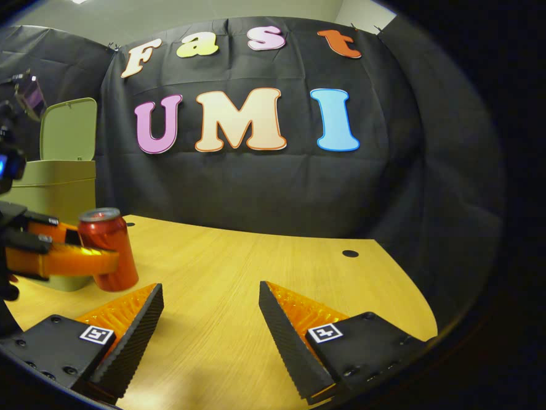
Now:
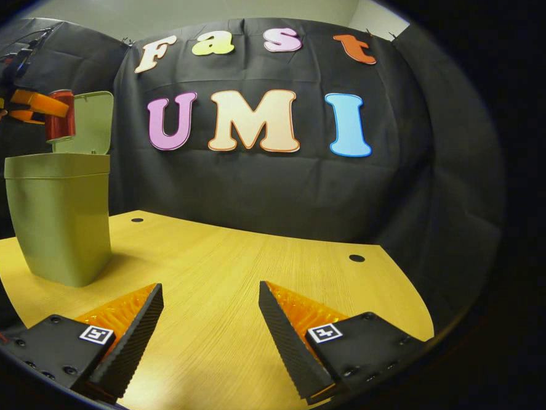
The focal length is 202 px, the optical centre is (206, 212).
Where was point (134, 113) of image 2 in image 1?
[122, 117]
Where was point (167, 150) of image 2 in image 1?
[155, 154]
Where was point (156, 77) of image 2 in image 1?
[141, 81]
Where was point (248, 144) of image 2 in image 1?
[234, 144]
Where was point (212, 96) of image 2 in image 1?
[198, 97]
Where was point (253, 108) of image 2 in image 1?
[238, 108]
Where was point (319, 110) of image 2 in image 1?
[305, 106]
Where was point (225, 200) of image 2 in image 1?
[215, 201]
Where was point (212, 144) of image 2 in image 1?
[199, 145]
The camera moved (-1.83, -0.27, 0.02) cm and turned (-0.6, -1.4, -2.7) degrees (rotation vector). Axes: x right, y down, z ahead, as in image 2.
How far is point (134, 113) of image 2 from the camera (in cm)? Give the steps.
Match in image 1: (122, 117)
Lens distortion: too large to triangulate
Depth: about 91.5 cm
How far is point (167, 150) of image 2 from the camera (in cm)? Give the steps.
Match in image 1: (155, 154)
Lens distortion: too large to triangulate
Depth: about 86.6 cm
